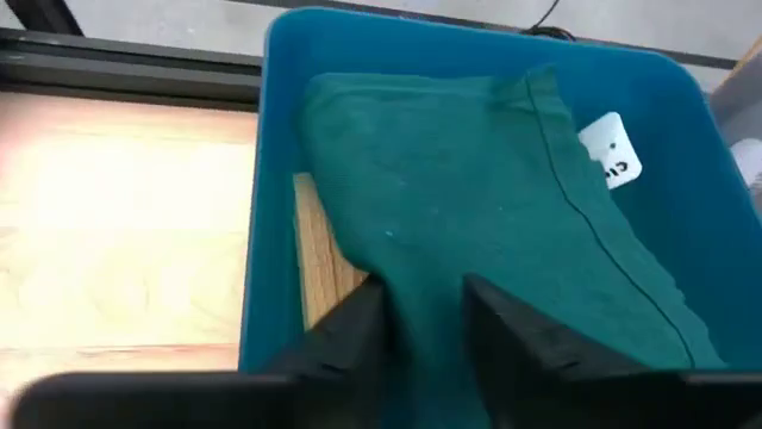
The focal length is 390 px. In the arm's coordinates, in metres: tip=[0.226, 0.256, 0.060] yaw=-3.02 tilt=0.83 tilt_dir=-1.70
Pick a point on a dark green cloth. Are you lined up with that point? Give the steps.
Dark green cloth: pixel (476, 227)
Spot straight below the gripper: (419, 286)
Error right in the image ≈ 0.023 m
Error up in the image ≈ 0.022 m
Image right, in the arm's axes = (cos(yaw), sin(yaw)) = (cos(-3.02), sin(-3.02)) = (-0.993, -0.121)
Image up, in the arm's axes = (-sin(yaw), cos(yaw)) = (0.121, -0.993)
Move = error right * image right + error up * image up = 0.023 * (-0.993, -0.121) + 0.022 * (0.121, -0.993) = (-0.020, -0.025) m
Goal = tip + move = (0.226, 0.256) + (-0.020, -0.025) = (0.206, 0.231) m
Distance to move = sqrt((-0.020)^2 + (-0.025)^2) = 0.032 m
Lined up (within 0.02 m)? 0.032 >= 0.02, so no
